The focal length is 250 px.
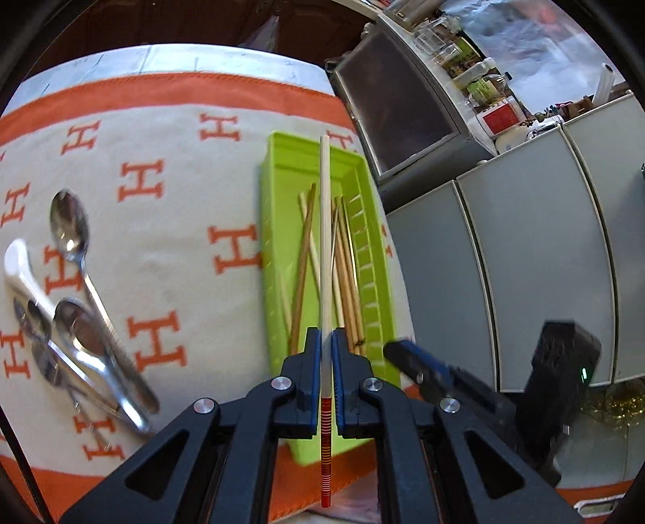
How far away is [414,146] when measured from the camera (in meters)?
0.572

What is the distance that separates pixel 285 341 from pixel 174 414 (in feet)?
0.368

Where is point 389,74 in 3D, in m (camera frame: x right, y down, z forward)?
(0.216, -0.629, 0.574)

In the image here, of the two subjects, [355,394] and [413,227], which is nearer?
[355,394]

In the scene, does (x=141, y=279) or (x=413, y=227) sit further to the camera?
(x=413, y=227)

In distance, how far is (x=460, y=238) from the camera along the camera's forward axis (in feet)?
1.724

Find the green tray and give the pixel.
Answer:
(278, 194)

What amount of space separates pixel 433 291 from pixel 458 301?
0.080 meters

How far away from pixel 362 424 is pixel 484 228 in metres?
0.567

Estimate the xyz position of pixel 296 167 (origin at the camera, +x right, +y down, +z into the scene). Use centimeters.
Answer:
(-2.7, -11.6, 25.4)

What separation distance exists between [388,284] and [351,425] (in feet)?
0.560

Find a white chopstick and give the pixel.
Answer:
(325,242)

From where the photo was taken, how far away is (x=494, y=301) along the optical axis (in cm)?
46.9

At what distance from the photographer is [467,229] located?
1.667 feet

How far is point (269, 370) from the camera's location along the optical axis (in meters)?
0.198

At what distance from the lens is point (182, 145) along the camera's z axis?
19.5 cm

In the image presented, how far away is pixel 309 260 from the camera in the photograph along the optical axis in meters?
0.236

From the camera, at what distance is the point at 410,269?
66.9 cm

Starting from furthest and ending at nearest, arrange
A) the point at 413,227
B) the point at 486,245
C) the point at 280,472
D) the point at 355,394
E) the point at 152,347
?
the point at 413,227 → the point at 486,245 → the point at 280,472 → the point at 152,347 → the point at 355,394
